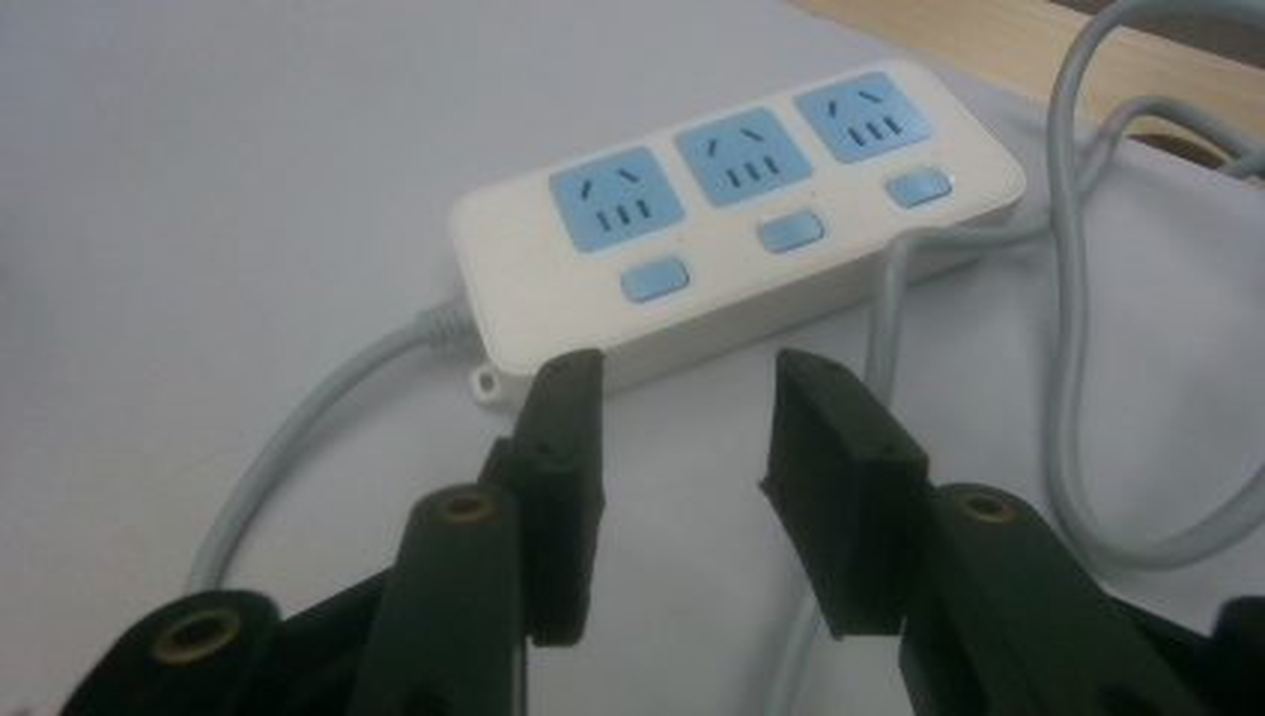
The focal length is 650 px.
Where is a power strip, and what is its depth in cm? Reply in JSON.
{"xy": [660, 249], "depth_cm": 18.6}
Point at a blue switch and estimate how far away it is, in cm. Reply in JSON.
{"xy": [914, 186], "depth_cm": 19.1}
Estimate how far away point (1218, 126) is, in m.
0.232
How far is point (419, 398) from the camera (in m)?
0.202
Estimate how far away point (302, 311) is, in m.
0.223
